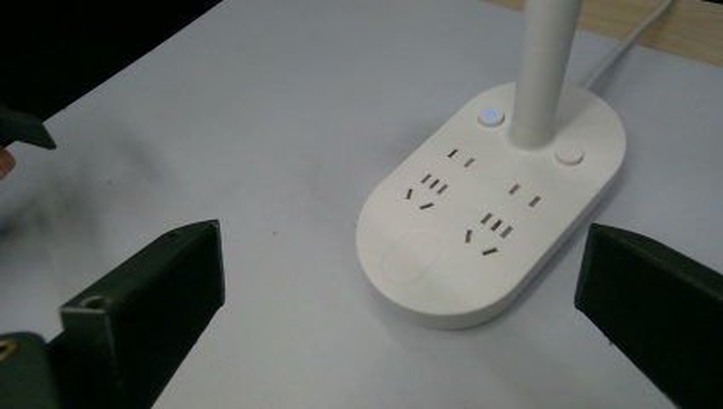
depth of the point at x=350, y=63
Maybe 13.9 in.
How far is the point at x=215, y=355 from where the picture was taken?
Roughly 9.2 in.
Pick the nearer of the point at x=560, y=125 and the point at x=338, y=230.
The point at x=560, y=125 is closer.
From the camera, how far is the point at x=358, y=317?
Depth: 8.7 in.
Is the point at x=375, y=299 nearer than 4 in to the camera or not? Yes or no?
no
